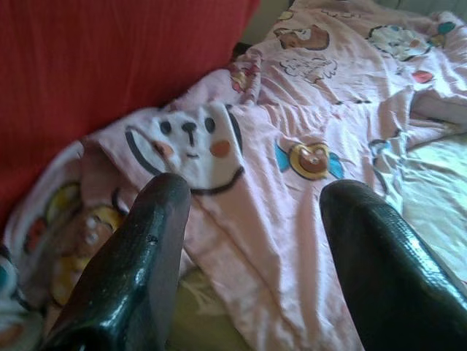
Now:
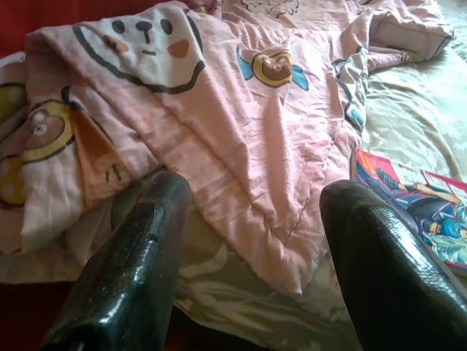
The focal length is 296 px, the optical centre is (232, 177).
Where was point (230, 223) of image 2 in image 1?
[260, 336]
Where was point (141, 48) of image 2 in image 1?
[186, 151]
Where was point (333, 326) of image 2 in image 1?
out of view
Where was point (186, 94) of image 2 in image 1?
[224, 196]
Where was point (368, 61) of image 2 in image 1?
[407, 139]
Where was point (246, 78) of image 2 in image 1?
[282, 170]
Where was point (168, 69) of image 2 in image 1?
[209, 171]
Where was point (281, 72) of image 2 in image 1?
[317, 166]
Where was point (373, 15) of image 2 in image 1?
[414, 92]
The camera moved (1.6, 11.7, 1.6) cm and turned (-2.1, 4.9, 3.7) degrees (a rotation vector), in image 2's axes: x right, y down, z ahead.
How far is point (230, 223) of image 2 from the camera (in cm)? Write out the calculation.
In image 1: (260, 336)
Lens distortion: small
Corrected for the turn = (260, 336) rotated by (2.1, -4.9, -3.7) degrees = (244, 320)
Shift in y = 320 − 223 = 97 px
Pixels from centre = 320 − 177 = 143 px
Depth = (focal length × move down − pixels from centre × move ahead) / shift = (296 × 11.7 − 143 × 1.6) / 97 = (3463.2 − 228.8) / 97 = 3234.4 / 97 = 33.3 cm
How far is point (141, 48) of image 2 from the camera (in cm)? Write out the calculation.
In image 1: (186, 151)
Lens distortion: small
Corrected for the turn = (186, 151) rotated by (2.1, -4.9, -3.7) degrees = (157, 143)
Shift in y = 143 − 48 = 95 px
Pixels from centre = 143 − 177 = -34 px
Depth = (focal length × move down − pixels from centre × move ahead) / shift = (296 × 11.7 − (-34) × 1.6) / 95 = (3463.2 − (-54.4)) / 95 = 3517.6 / 95 = 37.0 cm
